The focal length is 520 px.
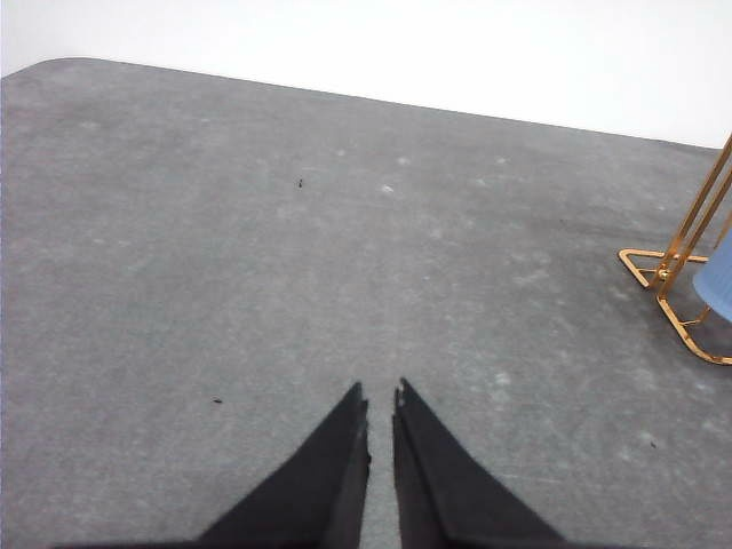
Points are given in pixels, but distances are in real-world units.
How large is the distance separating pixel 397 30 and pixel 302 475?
2.154ft

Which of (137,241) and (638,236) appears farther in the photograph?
(638,236)

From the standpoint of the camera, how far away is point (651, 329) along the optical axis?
351 mm

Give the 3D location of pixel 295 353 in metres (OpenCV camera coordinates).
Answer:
(-0.047, 0.044, 0.284)

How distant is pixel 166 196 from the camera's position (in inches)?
15.98

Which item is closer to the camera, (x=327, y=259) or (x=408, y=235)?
(x=327, y=259)

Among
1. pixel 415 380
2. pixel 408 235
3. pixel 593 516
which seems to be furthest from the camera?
pixel 408 235

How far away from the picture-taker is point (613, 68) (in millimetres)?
666

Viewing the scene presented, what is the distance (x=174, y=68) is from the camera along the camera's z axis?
0.68 m

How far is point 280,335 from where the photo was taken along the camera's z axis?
295mm

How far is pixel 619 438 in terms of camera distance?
0.881ft

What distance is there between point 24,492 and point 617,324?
336 millimetres

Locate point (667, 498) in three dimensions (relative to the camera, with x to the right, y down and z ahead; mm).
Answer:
(133, 104, 242)

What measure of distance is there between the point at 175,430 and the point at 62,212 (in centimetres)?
21.9

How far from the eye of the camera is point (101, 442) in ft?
0.74

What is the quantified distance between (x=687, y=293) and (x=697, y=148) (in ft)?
1.39

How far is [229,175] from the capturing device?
0.45 m

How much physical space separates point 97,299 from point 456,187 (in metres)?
0.33

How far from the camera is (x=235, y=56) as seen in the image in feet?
2.20

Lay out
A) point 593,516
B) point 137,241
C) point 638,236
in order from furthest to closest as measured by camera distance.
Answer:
1. point 638,236
2. point 137,241
3. point 593,516

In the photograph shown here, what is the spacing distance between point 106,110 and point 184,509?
1.525 feet

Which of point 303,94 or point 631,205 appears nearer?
point 631,205

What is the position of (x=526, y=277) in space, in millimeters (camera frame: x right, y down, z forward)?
(108, 3, 384)
